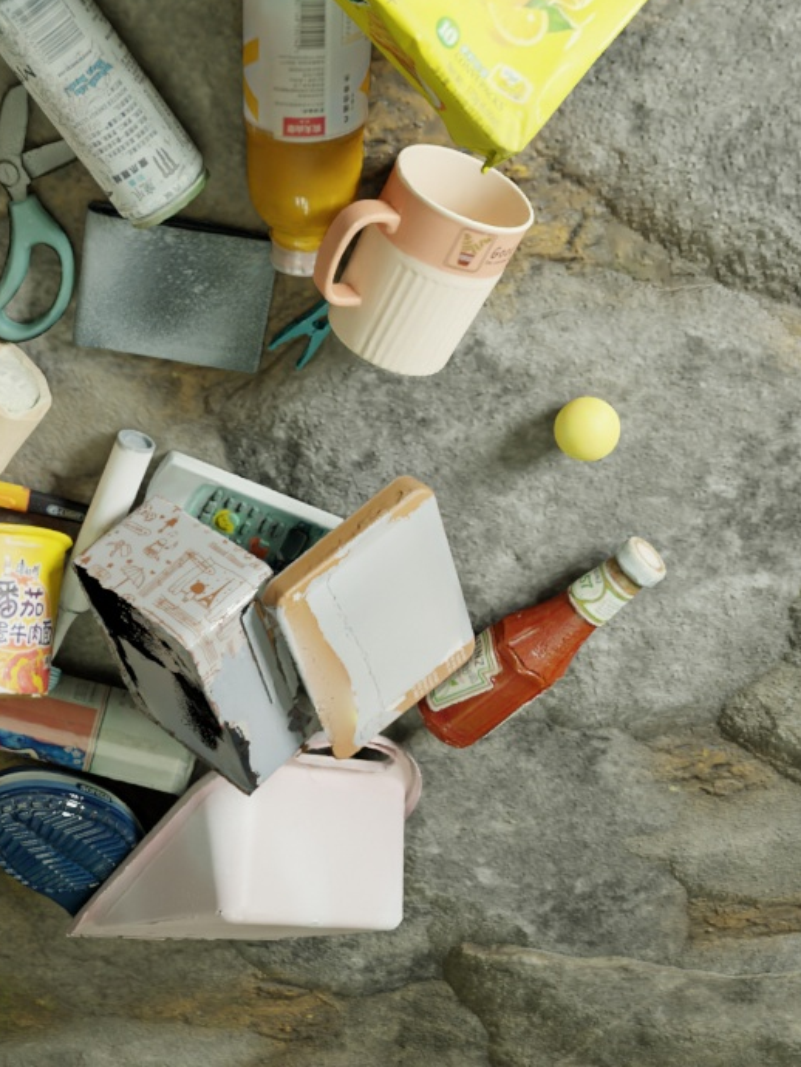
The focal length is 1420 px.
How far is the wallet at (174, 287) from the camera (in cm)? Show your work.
Edges: (78, 270), (271, 303)
Real span across the view ≈ 12.1 cm
Span in pixels = √((271 − 78)² + (303 − 270)²) = 196 px
Distance = focal length × real span ÷ span in pixels = 1420 × 12.1 ÷ 196 = 87.7 cm
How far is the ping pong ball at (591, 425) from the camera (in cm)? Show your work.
Edges: (553, 428), (621, 428)
Real span across the view ≈ 4.3 cm
Span in pixels = 621 − 553 = 68 px
Distance = focal length × real span ÷ span in pixels = 1420 × 4.3 ÷ 68 = 89.8 cm
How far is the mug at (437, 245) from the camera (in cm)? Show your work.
Edges: (474, 156), (351, 352)
Real span across the view ≈ 13.0 cm
Span in pixels = √((474 − 351)² + (352 − 156)²) = 231 px
Distance = focal length × real span ÷ span in pixels = 1420 × 13.0 ÷ 231 = 79.9 cm
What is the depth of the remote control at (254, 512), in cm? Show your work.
Edges: (148, 477), (312, 544)
Real span across the view ≈ 12.2 cm
Span in pixels = √((312 − 148)² + (544 − 477)²) = 177 px
Distance = focal length × real span ÷ span in pixels = 1420 × 12.2 ÷ 177 = 97.9 cm
